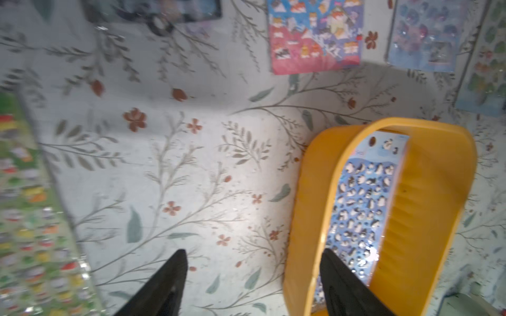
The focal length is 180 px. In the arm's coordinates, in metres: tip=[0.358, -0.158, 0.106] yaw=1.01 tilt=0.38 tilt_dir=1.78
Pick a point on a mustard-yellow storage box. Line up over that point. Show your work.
Mustard-yellow storage box: at (436, 176)
Going straight down, the gripper lands at: (228, 193)
Error right in the picture ≈ 0.217 m
Error up in the picture ≈ 0.011 m
Picture right, in the arm's axes = (cos(yaw), sin(yaw)) = (cos(1.01), sin(1.01)) = (0.532, 0.847)
Picture up, in the arm's axes = (-sin(yaw), cos(yaw)) = (-0.847, 0.532)
Move = error right × picture right + error up × picture up = 0.217 × (0.532, 0.847) + 0.011 × (-0.847, 0.532) = (0.106, 0.190) m
New position = tip + move = (0.358, -0.158) + (0.106, 0.190) = (0.464, 0.032) m
Length of the move = √(0.106² + 0.190²) = 0.218 m
Lined up before the move (within 0.02 m)? 0.218 ≥ 0.02, so no
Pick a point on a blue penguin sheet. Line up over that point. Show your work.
Blue penguin sheet: at (366, 187)
Going straight down, the gripper lands at: (228, 193)
Error right in the picture ≈ 0.151 m
Error up in the picture ≈ -0.002 m
Picture right, in the arm's axes = (cos(yaw), sin(yaw)) = (cos(1.01), sin(1.01)) = (0.532, 0.847)
Picture up, in the arm's axes = (-sin(yaw), cos(yaw)) = (-0.847, 0.532)
Move = error right × picture right + error up × picture up = 0.151 × (0.532, 0.847) + (-0.002) × (-0.847, 0.532) = (0.082, 0.127) m
New position = tip + move = (0.358, -0.158) + (0.082, 0.127) = (0.440, -0.031) m
Length of the move = √(0.082² + 0.127²) = 0.151 m
Lined up before the move (within 0.02 m)? 0.151 ≥ 0.02, so no
